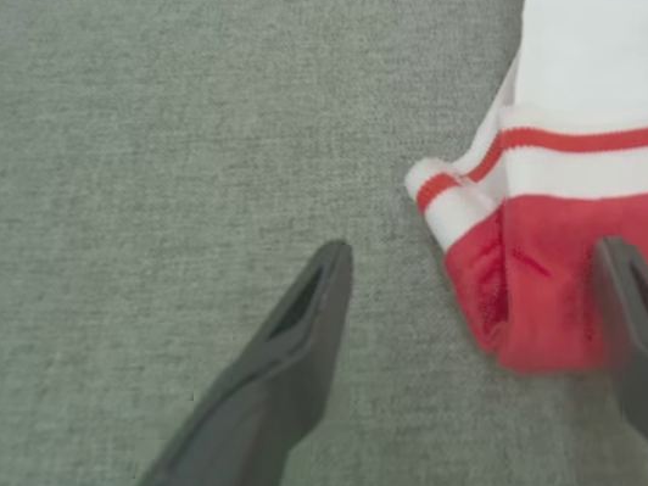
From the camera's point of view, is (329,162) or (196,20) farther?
(196,20)

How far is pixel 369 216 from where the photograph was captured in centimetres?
12.4

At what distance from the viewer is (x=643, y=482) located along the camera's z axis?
0.09 metres

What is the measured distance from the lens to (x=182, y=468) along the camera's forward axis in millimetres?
72

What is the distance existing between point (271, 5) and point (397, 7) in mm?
34

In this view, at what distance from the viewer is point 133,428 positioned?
112 millimetres

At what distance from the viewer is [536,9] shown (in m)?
0.14

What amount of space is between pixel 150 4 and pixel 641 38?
5.12 inches

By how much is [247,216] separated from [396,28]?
6.5 centimetres

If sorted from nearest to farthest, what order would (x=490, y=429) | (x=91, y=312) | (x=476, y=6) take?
(x=490, y=429) → (x=91, y=312) → (x=476, y=6)

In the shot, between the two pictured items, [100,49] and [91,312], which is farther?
[100,49]

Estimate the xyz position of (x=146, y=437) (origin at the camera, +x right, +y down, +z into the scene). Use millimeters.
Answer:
(-30, 34, 111)

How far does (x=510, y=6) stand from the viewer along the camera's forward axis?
0.497ft

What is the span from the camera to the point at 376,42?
150mm

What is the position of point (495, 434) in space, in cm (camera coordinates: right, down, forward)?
(2.9, 3.3, 9.8)

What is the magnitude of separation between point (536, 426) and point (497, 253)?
0.104 ft

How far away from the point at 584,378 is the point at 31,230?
116 mm

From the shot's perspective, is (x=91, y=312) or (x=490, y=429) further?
(x=91, y=312)

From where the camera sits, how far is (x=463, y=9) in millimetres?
154

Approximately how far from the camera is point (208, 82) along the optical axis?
152mm

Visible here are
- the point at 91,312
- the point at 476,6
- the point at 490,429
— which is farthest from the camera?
the point at 476,6

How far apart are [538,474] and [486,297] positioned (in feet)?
0.10

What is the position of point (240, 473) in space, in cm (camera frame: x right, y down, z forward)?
(-0.9, 2.7, 7.3)
